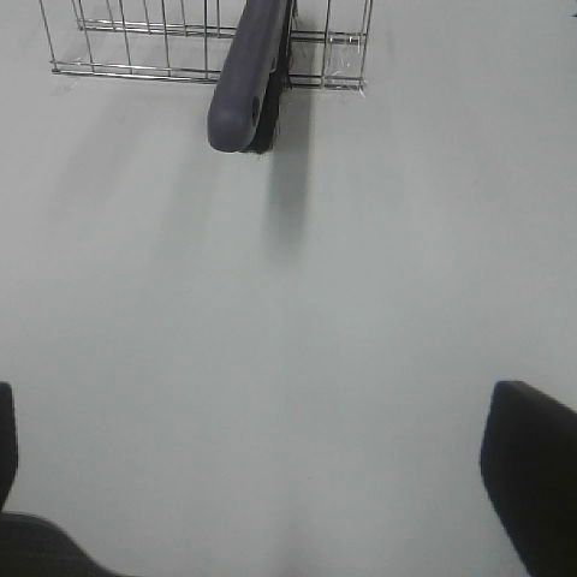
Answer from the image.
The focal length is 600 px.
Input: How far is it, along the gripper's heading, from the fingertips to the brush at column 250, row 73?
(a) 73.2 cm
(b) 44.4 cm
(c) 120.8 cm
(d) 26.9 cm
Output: (d)
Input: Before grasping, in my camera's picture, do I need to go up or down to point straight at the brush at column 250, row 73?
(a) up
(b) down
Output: (a)
